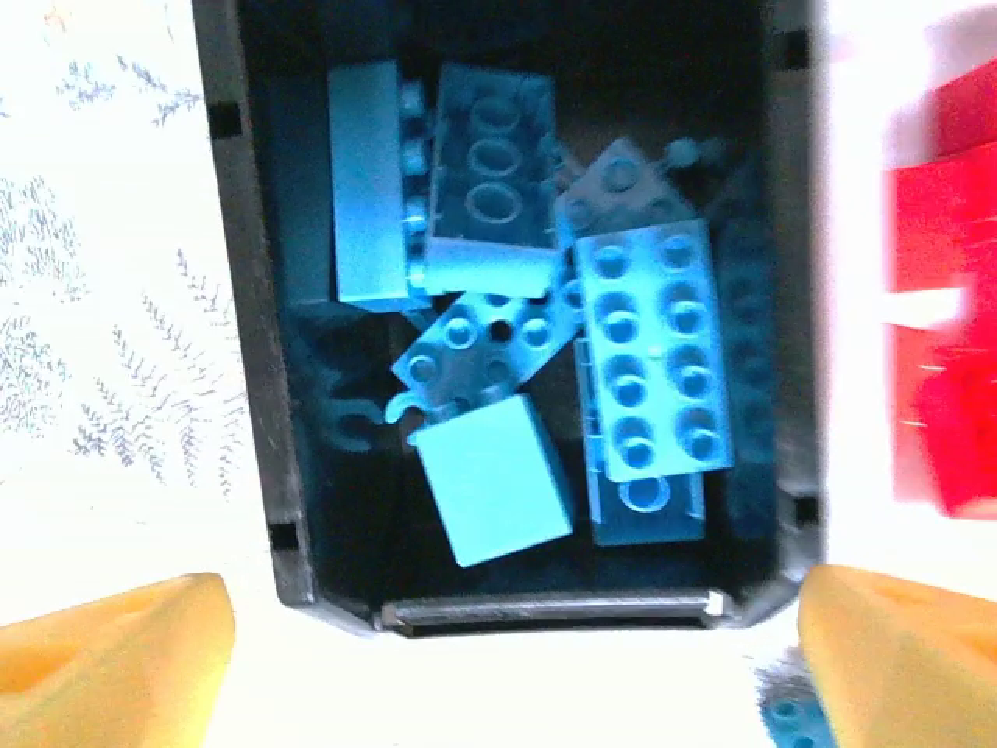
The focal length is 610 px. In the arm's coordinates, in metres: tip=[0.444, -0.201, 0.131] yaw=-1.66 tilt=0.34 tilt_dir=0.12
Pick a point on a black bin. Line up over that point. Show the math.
Black bin: at (250, 312)
Where the gripper would land: (531, 476)
Error right in the picture ≈ -0.056 m
Error up in the picture ≈ 0.043 m
Picture right, in the arm's axes = (cos(yaw), sin(yaw)) = (cos(-1.66), sin(-1.66)) = (-0.089, -0.996)
Picture up, in the arm's axes = (-sin(yaw), cos(yaw)) = (0.996, -0.089)
Move = error right × picture right + error up × picture up = -0.056 × (-0.089, -0.996) + 0.043 × (0.996, -0.089) = (0.048, 0.052) m
New position = tip + move = (0.444, -0.201) + (0.048, 0.052) = (0.492, -0.149) m
Distance to move = √(0.048² + 0.052²) = 0.071 m
Lined up before the move (within 0.02 m)? 0.071 ≥ 0.02, so no
